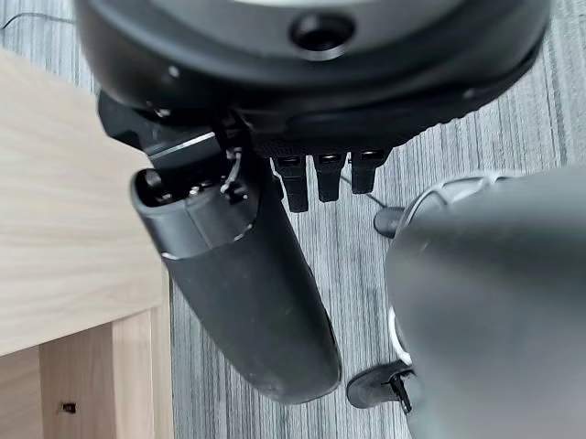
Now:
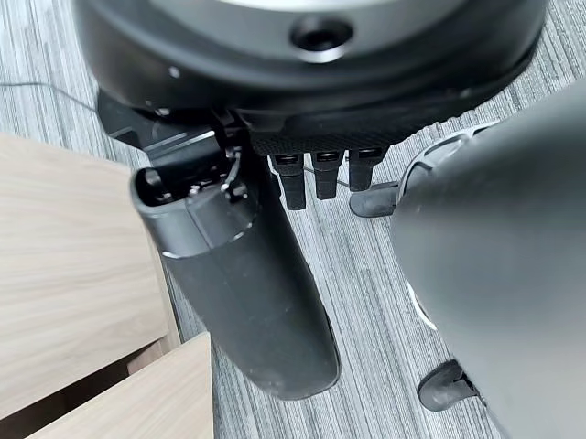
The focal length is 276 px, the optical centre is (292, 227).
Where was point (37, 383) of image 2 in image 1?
[23, 332]
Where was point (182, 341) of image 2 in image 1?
[171, 316]
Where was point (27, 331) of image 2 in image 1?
[25, 277]
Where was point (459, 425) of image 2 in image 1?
out of view
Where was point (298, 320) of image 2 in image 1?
on the gripper
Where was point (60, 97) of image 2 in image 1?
hidden
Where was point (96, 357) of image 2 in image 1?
[88, 316]
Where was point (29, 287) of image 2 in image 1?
[36, 232]
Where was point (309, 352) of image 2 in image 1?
on the gripper
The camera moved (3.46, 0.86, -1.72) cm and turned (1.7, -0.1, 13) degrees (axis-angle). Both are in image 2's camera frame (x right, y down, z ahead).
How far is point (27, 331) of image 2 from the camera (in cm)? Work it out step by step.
Match in image 1: (25, 277)
Lens distortion: small
Corrected for the turn = (25, 277) rotated by (-1.7, 0.1, -13) degrees = (43, 345)
Disparity in x = 43 − 27 = 16 px
Pixels from centre = 43 − 292 = -249 px
Depth = (focal length × move right − pixels from centre × move ahead) / disparity = (276 × 3.46 − (-249) × (-1.72)) / 16 = (954.96 − 428.28) / 16 = 526.68 / 16 = 32.9 cm
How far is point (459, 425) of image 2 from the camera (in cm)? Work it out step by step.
Match in image 1: out of view, so can't triangulate
Depth by eye ≈ 57.0 cm
